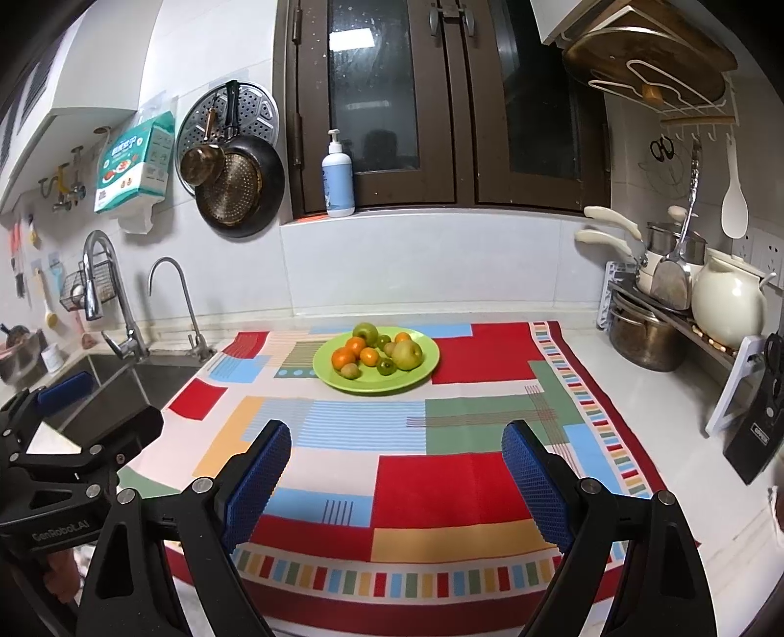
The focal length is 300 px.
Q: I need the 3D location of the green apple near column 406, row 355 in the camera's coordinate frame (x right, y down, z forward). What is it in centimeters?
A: [1.7, 2.9, 47.7]
